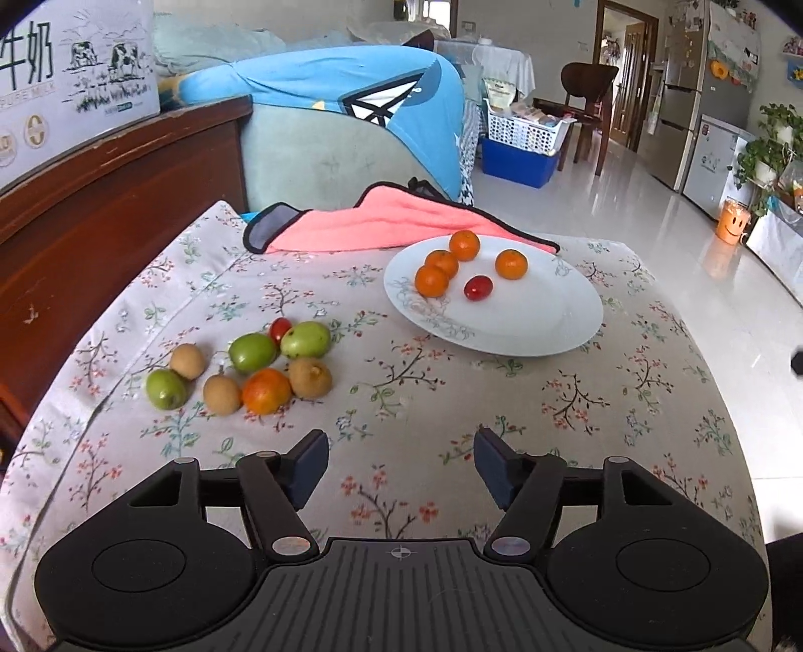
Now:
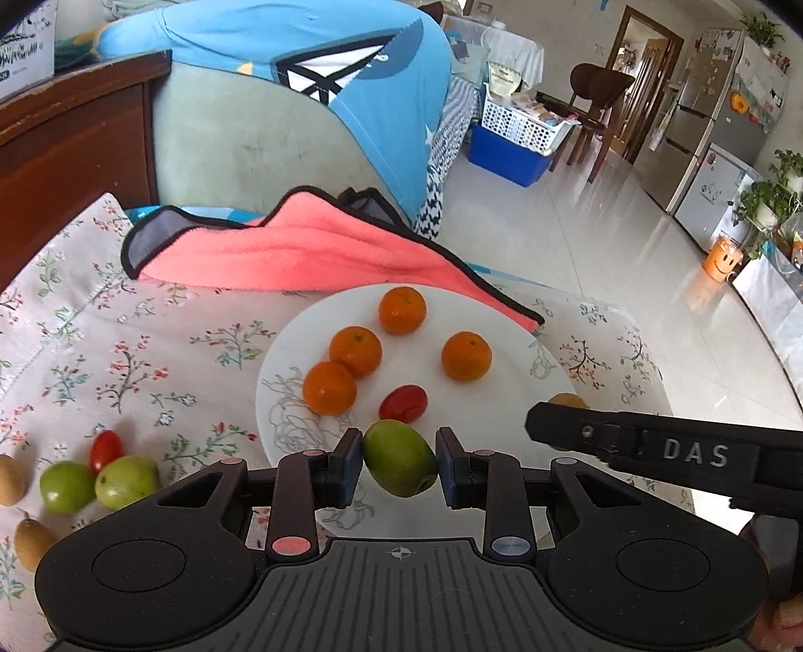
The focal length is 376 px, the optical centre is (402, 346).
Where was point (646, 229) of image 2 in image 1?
[660, 211]
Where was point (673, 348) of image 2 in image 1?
[695, 305]
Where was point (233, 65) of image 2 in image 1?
[307, 104]
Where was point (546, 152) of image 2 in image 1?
[551, 152]
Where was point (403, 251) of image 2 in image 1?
[456, 216]
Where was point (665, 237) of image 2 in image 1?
[678, 214]
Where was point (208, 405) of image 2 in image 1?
[349, 304]
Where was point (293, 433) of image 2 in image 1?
[414, 304]
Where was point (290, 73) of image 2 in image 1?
[354, 106]
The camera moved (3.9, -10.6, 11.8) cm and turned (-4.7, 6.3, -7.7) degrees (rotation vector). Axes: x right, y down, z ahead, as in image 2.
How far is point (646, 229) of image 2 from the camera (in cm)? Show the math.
Same point in image 1: (660, 211)
Lens distortion: too large to triangulate
Estimated depth ≈ 177.2 cm
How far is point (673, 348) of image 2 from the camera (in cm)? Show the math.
Same point in image 1: (695, 305)
Lens distortion: too large to triangulate
Estimated depth ≈ 98.8 cm
